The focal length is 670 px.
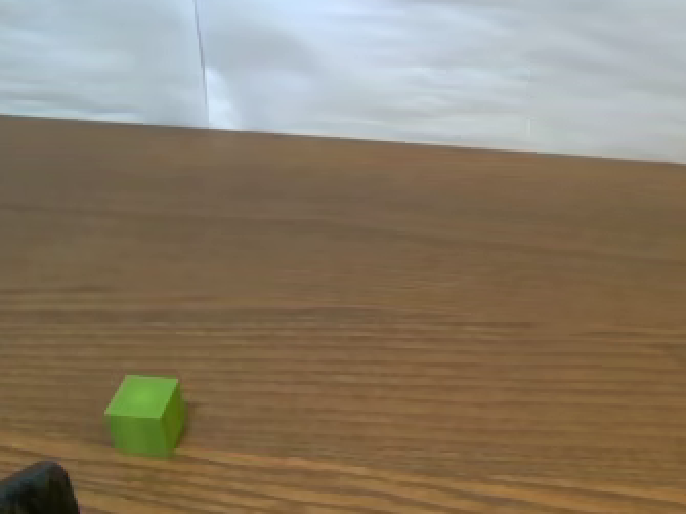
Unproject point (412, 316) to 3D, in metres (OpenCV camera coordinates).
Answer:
(0.044, 0.038, 0.420)

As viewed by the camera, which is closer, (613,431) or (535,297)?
(613,431)

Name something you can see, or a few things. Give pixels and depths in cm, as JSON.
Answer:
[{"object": "white backdrop", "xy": [611, 48], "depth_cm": 57.4}]

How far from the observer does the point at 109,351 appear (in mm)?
392

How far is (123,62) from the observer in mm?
653

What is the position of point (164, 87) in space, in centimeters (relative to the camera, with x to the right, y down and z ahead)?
(-16.6, -15.9, 66.1)

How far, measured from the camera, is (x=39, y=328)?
0.409m

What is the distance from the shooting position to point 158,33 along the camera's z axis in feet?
2.078

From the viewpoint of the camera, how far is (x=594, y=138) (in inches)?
24.42

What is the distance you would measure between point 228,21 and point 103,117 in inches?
6.60

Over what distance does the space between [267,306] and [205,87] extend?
0.305m

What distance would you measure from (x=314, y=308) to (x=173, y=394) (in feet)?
0.402

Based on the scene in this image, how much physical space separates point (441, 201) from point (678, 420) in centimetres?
26.7

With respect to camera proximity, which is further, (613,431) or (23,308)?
(23,308)

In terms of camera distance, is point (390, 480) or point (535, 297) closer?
point (390, 480)

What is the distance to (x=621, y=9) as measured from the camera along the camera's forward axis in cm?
55.7

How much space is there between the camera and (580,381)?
1.201ft

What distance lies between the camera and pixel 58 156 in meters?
0.618
